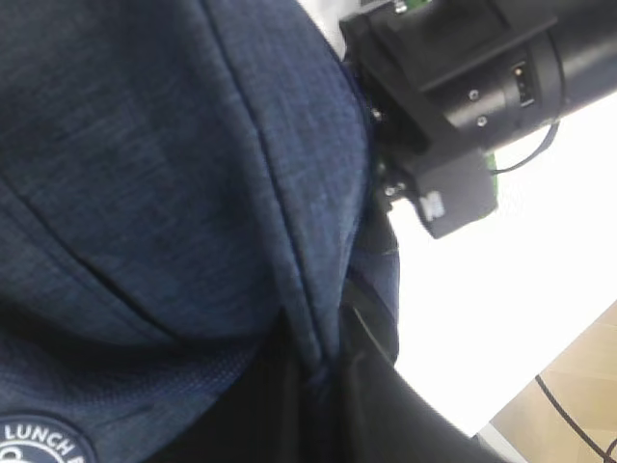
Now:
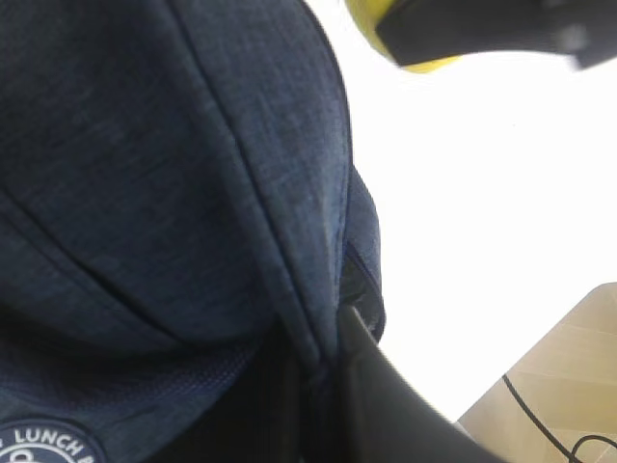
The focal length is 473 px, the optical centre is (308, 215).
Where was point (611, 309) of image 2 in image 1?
out of view
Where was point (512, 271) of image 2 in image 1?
[546, 269]
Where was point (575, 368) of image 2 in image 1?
[609, 368]
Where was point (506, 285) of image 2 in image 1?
[540, 283]
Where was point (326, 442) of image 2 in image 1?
on the gripper
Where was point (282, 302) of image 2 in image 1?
moved
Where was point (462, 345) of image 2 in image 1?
[493, 345]
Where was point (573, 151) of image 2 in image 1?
[610, 144]
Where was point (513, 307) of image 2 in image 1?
[547, 306]
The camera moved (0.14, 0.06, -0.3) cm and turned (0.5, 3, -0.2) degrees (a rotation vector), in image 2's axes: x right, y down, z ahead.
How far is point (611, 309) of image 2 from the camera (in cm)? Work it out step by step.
Same point in image 1: out of view, so can't triangulate
Estimated depth ≈ 141.3 cm
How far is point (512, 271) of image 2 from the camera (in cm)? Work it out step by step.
Same point in image 1: (546, 269)
Lens distortion: small
Without the rotation = (546, 269) rotated by (-0.5, -3, 0.2) degrees = (516, 273)
Parallax in x = 516 − 512 = 4 px, too small to triangulate
Estimated depth ≈ 36.7 cm
